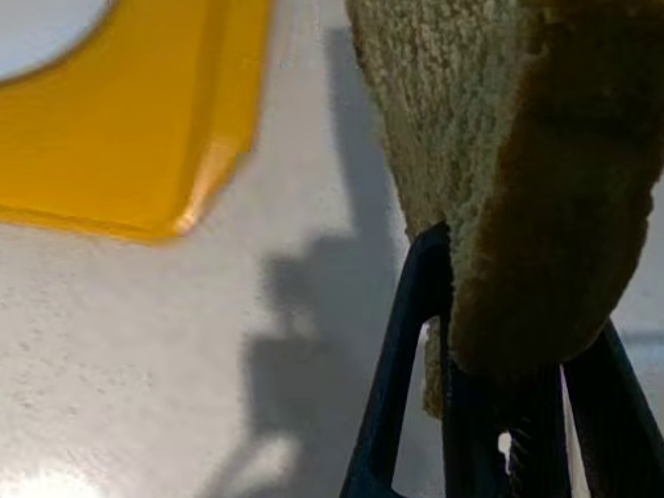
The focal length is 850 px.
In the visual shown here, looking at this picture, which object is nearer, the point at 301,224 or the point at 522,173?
the point at 522,173

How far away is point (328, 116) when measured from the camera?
0.55 m

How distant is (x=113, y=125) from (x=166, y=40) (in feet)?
0.21

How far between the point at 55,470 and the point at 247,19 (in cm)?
28.3

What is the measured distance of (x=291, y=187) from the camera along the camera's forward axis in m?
0.53

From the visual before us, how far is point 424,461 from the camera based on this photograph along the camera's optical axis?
501mm

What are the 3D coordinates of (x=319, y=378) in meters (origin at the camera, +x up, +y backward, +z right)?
(-0.079, -0.514, -0.007)

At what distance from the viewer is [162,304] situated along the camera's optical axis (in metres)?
0.51

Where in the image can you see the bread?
(531, 65)

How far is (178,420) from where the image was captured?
1.628 ft

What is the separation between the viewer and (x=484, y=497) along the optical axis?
0.272 feet

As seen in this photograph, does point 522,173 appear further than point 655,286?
No

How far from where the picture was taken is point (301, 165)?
0.54m

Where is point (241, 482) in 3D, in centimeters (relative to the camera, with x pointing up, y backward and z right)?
(-13.7, -49.6, -5.2)

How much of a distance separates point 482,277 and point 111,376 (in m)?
0.44

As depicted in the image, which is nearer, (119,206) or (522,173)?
(522,173)

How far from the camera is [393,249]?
1.763ft

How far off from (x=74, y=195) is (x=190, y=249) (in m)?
0.07
